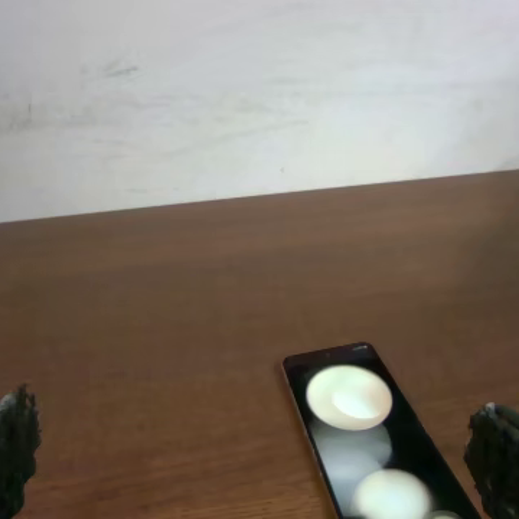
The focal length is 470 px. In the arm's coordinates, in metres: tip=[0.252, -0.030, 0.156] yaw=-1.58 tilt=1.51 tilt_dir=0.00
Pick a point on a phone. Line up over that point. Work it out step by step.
Phone: at (388, 477)
Spot straight below the gripper: below the image
Error right in the image ≈ 0.060 m
Error up in the image ≈ 0.100 m
Image right, in the arm's axes = (cos(yaw), sin(yaw)) = (cos(-1.58), sin(-1.58)) = (-0.009, -1.000)
Image up, in the arm's axes = (-sin(yaw), cos(yaw)) = (1.000, -0.009)
Move = error right × image right + error up × image up = 0.060 × (-0.009, -1.000) + 0.100 × (1.000, -0.009) = (0.099, -0.061) m
New position = tip + move = (0.252, -0.030) + (0.099, -0.061) = (0.351, -0.091) m
Length of the move = √(0.099² + (-0.061)²) = 0.116 m
Already lined up (within 0.02 m)? 0.116 ≥ 0.02, so no
